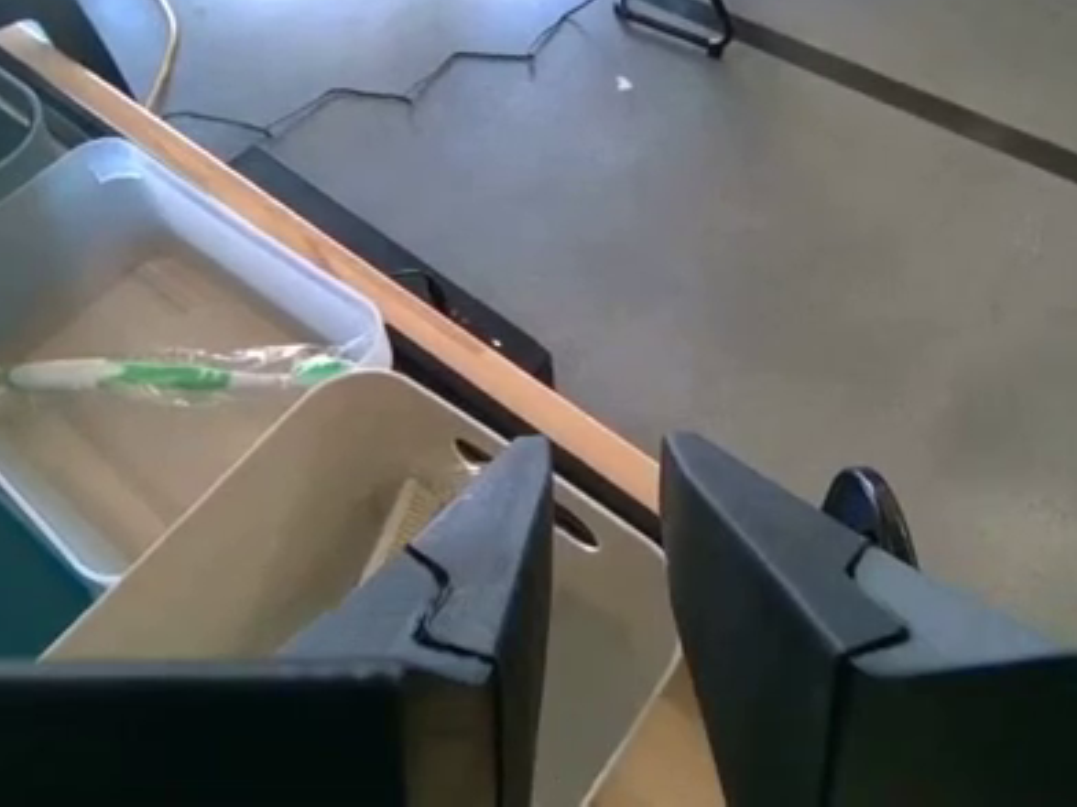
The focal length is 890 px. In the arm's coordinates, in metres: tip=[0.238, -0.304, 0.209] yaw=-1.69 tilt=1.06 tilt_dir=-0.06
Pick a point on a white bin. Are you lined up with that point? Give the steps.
White bin: pixel (256, 561)
Spot straight below the gripper: below the picture
Gap right in the picture ≈ -0.122 m
Gap up in the picture ≈ 0.069 m
Picture right, in the arm's axes = (cos(yaw), sin(yaw)) = (cos(-1.69), sin(-1.69)) = (-0.119, -0.993)
Picture up, in the arm's axes = (-sin(yaw), cos(yaw)) = (0.993, -0.119)
Move = gap right × picture right + gap up × picture up = -0.122 × (-0.119, -0.993) + 0.069 × (0.993, -0.119) = (0.083, 0.113) m
New position = tip + move = (0.238, -0.304) + (0.083, 0.113) = (0.321, -0.191) m
Distance to move = √(0.083² + 0.113²) = 0.140 m
Lined up (within 0.02 m)? 0.140 ≥ 0.02, so no
